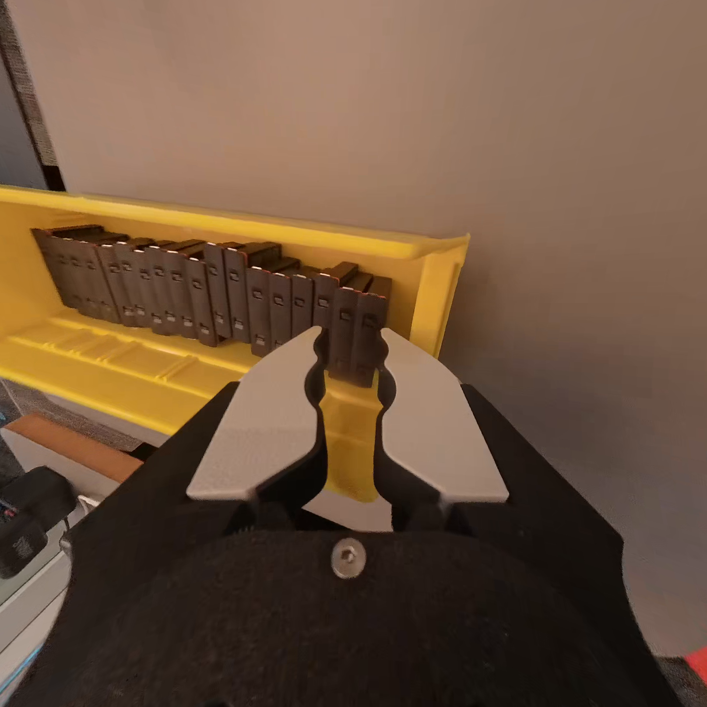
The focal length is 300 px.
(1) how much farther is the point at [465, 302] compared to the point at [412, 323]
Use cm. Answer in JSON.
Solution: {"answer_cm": 3.6}
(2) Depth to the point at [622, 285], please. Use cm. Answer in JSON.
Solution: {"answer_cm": 14.7}
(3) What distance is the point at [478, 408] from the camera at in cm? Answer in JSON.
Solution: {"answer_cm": 8.5}
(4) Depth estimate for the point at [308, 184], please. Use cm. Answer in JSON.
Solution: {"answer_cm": 17.1}
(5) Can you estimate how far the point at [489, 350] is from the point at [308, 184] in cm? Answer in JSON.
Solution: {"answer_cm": 14.7}
